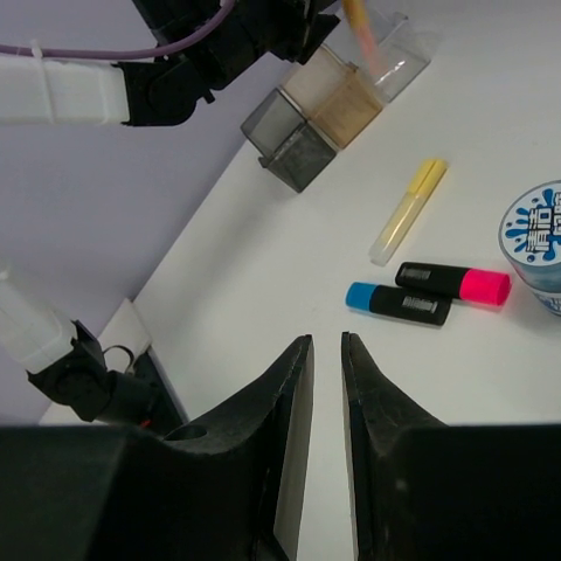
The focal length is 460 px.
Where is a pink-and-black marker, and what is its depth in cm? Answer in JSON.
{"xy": [472, 285], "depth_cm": 35.1}
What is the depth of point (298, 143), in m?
0.567
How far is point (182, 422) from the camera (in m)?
0.542
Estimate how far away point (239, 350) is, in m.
0.535
